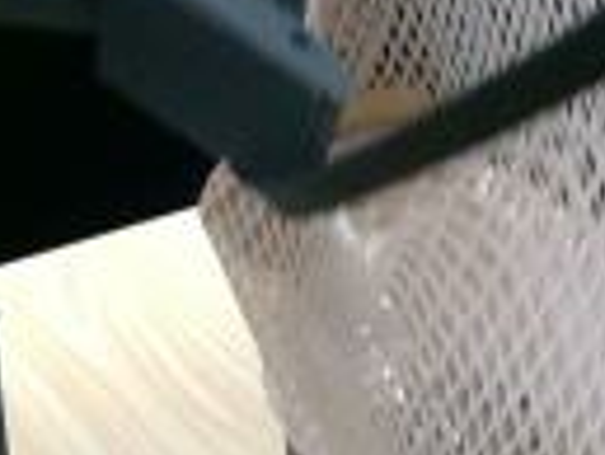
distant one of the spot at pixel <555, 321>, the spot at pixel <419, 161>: The spot at pixel <555, 321>
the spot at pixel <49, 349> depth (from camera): 487 mm
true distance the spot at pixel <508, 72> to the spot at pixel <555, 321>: 87 mm
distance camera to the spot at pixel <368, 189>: 139 mm
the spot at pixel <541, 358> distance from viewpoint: 205 mm
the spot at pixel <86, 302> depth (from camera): 521 mm
